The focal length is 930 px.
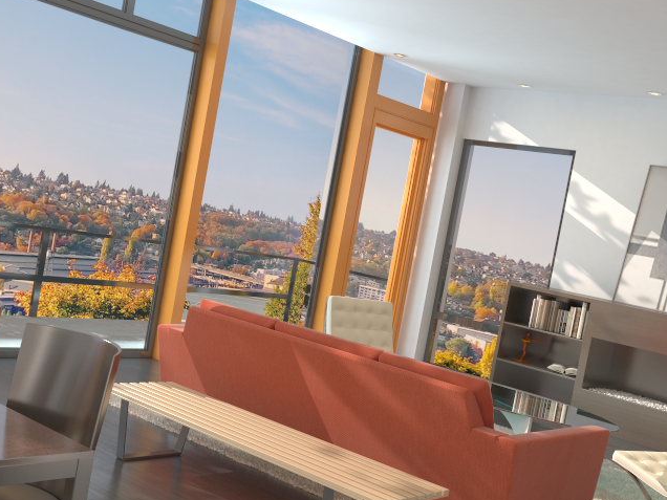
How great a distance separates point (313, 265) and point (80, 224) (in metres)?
2.72

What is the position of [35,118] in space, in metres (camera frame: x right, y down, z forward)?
(-2.17, -0.95, 6.98)

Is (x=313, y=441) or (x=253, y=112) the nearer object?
(x=313, y=441)

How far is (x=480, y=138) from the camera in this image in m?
10.1

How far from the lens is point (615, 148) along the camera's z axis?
29.7 feet

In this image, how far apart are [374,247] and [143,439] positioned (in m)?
4.90

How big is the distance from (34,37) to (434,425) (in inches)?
170

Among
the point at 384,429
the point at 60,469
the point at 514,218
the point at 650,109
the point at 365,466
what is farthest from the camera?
the point at 514,218

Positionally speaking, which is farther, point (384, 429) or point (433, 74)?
point (433, 74)

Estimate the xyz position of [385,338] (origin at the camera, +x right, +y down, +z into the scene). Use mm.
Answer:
(447, 758, 7960)

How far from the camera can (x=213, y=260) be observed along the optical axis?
845 centimetres

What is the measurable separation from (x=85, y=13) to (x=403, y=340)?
198 inches

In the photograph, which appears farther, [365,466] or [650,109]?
[650,109]

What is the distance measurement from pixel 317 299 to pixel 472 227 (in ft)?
6.41

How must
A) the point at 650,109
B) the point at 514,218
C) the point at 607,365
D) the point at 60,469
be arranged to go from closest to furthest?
the point at 60,469 → the point at 607,365 → the point at 650,109 → the point at 514,218

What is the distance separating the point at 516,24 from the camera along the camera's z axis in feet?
23.0

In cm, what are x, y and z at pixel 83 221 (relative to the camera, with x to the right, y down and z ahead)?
(-195, -22, 741)

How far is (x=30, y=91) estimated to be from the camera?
693 centimetres

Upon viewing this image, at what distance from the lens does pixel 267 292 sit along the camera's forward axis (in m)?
9.02

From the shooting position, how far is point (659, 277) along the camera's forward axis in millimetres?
8303

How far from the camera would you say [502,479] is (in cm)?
415

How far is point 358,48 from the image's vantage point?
938cm

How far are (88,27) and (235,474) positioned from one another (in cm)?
381
